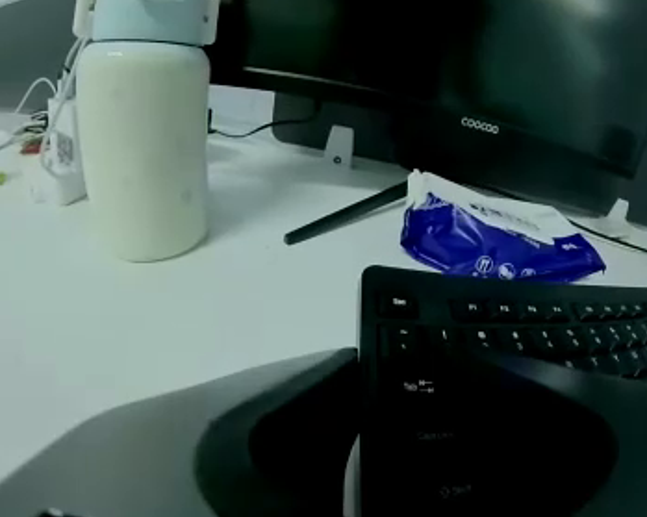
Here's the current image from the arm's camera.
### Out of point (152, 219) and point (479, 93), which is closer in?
Point (152, 219).

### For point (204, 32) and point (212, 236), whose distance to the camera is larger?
Point (212, 236).

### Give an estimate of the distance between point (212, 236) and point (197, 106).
9.4 cm.

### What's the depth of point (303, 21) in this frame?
17.4 cm.

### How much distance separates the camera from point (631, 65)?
15.1 cm.

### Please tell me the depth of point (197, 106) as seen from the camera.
15.5 cm.

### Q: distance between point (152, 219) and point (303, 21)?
17.8 cm.

